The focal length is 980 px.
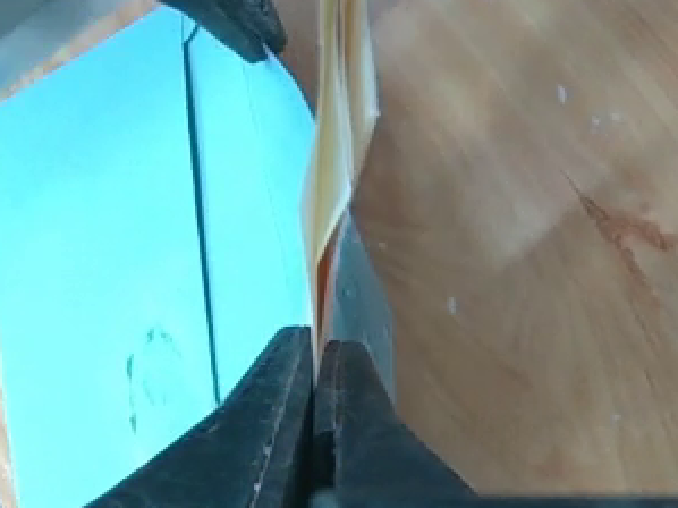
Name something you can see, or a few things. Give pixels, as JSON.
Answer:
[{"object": "letter", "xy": [334, 107]}]

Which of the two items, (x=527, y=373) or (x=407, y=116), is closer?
(x=527, y=373)

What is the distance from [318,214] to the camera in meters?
0.155

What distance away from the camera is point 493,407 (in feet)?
0.712

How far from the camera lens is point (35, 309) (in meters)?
0.297

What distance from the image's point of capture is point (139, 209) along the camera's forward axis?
0.280 m

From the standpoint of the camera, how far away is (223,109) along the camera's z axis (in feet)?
0.880

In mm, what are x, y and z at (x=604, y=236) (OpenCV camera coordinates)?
(57, -4, 209)

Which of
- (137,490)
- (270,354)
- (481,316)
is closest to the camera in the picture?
(137,490)

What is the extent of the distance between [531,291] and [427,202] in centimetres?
3.5

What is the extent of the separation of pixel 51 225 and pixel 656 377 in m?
0.187

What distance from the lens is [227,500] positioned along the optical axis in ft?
0.276

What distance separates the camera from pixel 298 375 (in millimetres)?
123

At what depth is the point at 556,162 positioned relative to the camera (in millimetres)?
218

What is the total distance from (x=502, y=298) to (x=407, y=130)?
5.0 cm

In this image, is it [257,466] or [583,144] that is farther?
[583,144]

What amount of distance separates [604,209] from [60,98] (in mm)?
178

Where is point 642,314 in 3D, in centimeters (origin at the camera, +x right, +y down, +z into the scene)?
(6.4, 1.2, 20.2)
